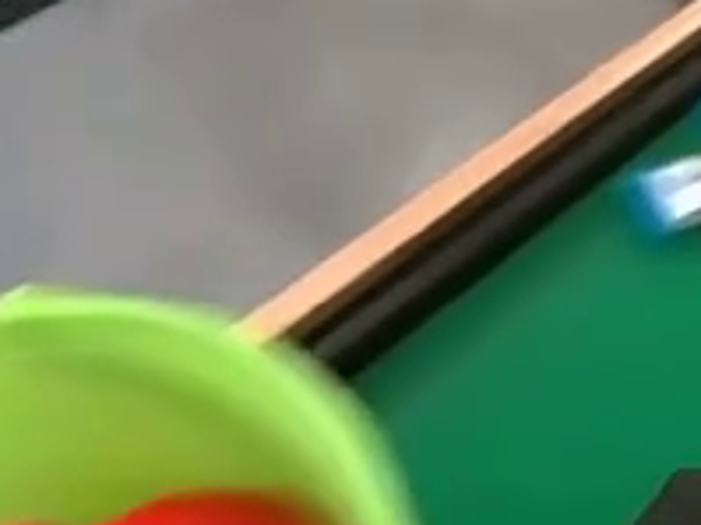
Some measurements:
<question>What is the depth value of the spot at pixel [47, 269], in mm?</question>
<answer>About 1578 millimetres.</answer>
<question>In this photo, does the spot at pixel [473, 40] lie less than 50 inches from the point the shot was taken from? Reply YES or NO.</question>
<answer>NO.</answer>
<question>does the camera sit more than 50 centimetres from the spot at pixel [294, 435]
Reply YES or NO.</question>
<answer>NO.</answer>
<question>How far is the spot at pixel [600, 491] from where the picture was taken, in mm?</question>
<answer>About 359 millimetres.</answer>
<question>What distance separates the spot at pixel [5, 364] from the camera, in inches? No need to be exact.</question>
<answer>About 11 inches.</answer>
